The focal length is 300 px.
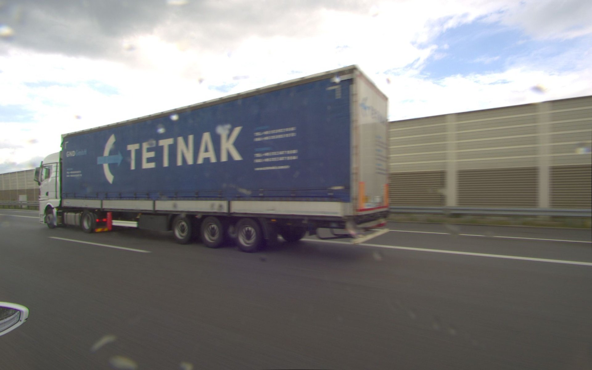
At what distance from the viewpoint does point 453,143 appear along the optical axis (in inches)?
658

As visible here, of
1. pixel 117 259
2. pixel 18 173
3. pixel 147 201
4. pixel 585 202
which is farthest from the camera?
pixel 18 173

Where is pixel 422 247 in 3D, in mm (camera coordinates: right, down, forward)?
(3426, 1491, 8228)

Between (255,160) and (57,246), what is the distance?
6550 millimetres

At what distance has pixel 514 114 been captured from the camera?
50.2ft

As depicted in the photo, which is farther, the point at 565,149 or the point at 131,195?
the point at 565,149

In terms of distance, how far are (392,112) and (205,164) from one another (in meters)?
5.27

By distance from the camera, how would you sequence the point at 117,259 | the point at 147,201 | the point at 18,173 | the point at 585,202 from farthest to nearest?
the point at 18,173 → the point at 585,202 → the point at 147,201 → the point at 117,259

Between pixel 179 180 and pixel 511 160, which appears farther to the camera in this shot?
pixel 511 160

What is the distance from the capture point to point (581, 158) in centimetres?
1401

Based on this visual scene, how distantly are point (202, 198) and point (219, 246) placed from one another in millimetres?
1428

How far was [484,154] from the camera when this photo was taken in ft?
52.5

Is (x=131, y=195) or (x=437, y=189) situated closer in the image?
(x=131, y=195)

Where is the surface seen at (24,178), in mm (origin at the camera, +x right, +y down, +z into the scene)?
(-46803, -1932, 52183)

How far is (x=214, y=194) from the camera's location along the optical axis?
8386 mm

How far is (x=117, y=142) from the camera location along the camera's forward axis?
36.3 ft

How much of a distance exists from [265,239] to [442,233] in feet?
23.6

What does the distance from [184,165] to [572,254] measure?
1053 cm

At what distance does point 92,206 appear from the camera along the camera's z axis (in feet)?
39.5

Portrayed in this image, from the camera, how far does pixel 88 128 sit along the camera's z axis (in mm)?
12160

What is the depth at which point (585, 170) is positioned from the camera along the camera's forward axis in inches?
543

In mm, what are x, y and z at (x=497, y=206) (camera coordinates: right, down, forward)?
(10384, 797, 15601)

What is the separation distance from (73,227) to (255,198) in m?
10.7
